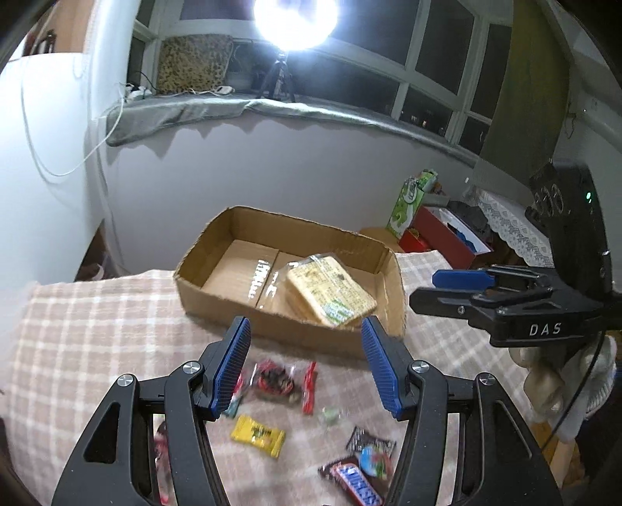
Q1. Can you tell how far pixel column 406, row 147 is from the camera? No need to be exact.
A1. 31 in, roughly.

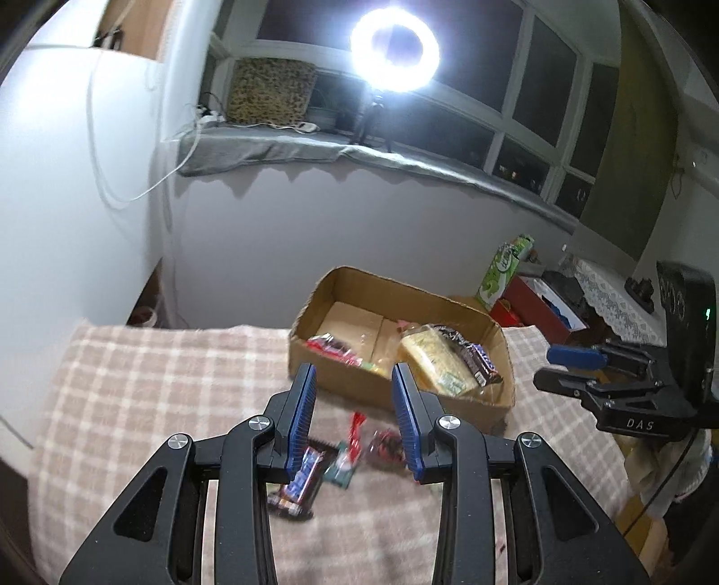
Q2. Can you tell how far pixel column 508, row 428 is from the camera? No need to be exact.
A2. 12 in, roughly.

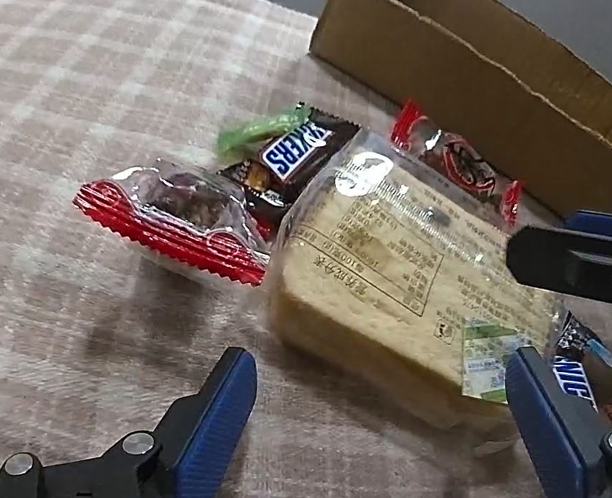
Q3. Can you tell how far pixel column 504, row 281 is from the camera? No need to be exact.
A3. 6 in, roughly.

